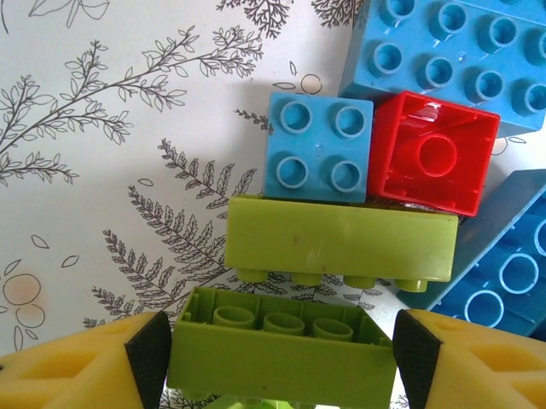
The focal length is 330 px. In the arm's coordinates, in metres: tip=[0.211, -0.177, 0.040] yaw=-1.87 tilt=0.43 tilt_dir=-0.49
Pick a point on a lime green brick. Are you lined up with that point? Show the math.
Lime green brick: pixel (243, 345)
Where the gripper would land: (282, 326)
Gap right in the image ≈ -0.011 m
Gap up in the image ≈ -0.004 m
Image right, in the arm's axes = (cos(yaw), sin(yaw)) = (cos(-1.87), sin(-1.87)) = (-0.295, -0.956)
Image up, in the arm's axes = (-sin(yaw), cos(yaw)) = (0.956, -0.295)
Move = gap right × image right + gap up × image up = -0.011 × (-0.295, -0.956) + (-0.004) × (0.956, -0.295) = (-0.001, 0.012) m
New position = tip + move = (0.211, -0.177) + (-0.001, 0.012) = (0.210, -0.165) m
Length of the move = √((-0.001)² + 0.012²) = 0.012 m
Lined up (within 0.02 m)? 0.012 < 0.02, so yes
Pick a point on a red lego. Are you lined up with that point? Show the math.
Red lego: pixel (431, 142)
Where the gripper would land: (282, 326)
Gap right in the image ≈ 0.049 m
Gap up in the image ≈ 0.053 m
Image right, in the arm's axes = (cos(yaw), sin(yaw)) = (cos(-1.87), sin(-1.87)) = (-0.295, -0.956)
Image up, in the arm's axes = (-sin(yaw), cos(yaw)) = (0.956, -0.295)
Move = gap right × image right + gap up × image up = 0.049 × (-0.295, -0.956) + 0.053 × (0.956, -0.295) = (0.036, -0.062) m
New position = tip + move = (0.211, -0.177) + (0.036, -0.062) = (0.247, -0.239) m
Length of the move = √(0.036² + (-0.062)²) = 0.072 m
Lined up (within 0.02 m)? 0.072 ≥ 0.02, so no
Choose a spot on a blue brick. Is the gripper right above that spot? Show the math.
Blue brick: pixel (319, 134)
Where the gripper would land: (282, 326)
Gap right in the image ≈ 0.013 m
Gap up in the image ≈ 0.054 m
Image right, in the arm's axes = (cos(yaw), sin(yaw)) = (cos(-1.87), sin(-1.87)) = (-0.295, -0.956)
Image up, in the arm's axes = (-sin(yaw), cos(yaw)) = (0.956, -0.295)
Move = gap right × image right + gap up × image up = 0.013 × (-0.295, -0.956) + 0.054 × (0.956, -0.295) = (0.048, -0.028) m
New position = tip + move = (0.211, -0.177) + (0.048, -0.028) = (0.259, -0.205) m
Length of the move = √(0.048² + (-0.028)²) = 0.056 m
Lined up (within 0.02 m)? 0.056 ≥ 0.02, so no
